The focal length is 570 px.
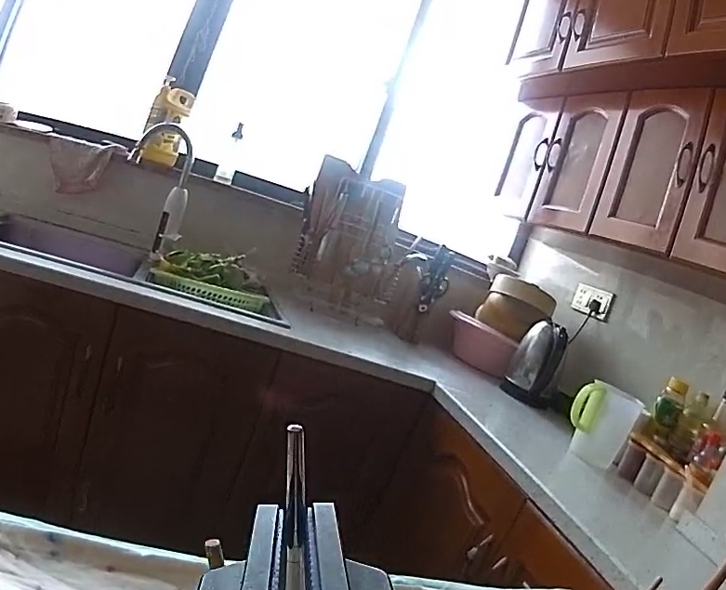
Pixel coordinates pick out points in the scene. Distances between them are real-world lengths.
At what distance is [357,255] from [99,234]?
73.1cm

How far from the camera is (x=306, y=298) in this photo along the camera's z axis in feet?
5.252

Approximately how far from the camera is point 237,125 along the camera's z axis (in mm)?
1656

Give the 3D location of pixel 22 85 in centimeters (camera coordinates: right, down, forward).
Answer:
(-107.1, -72.9, 155.5)

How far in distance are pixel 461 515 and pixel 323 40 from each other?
4.999 feet

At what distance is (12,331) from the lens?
39.82 inches

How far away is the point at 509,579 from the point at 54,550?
71.6cm

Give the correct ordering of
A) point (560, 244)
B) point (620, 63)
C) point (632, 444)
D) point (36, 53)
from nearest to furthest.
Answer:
point (632, 444)
point (620, 63)
point (36, 53)
point (560, 244)

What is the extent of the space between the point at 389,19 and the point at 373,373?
4.230 feet

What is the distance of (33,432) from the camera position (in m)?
1.067

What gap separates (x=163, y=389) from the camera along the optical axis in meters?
1.132

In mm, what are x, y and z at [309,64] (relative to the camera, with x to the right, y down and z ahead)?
(-159, -771, 1801)

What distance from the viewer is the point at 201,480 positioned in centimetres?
119.6

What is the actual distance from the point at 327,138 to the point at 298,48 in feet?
1.067

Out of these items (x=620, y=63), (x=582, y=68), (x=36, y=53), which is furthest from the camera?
(x=36, y=53)

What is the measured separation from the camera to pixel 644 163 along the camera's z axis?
1.235m

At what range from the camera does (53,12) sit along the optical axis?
5.036 ft

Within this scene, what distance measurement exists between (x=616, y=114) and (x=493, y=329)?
708 millimetres

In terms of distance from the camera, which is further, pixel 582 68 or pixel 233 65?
pixel 233 65

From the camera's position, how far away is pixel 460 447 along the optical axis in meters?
1.106

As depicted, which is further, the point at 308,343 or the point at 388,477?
the point at 388,477

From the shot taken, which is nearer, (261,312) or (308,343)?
(308,343)

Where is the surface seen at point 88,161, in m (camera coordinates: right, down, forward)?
(-0.754, -0.399, 1.460)
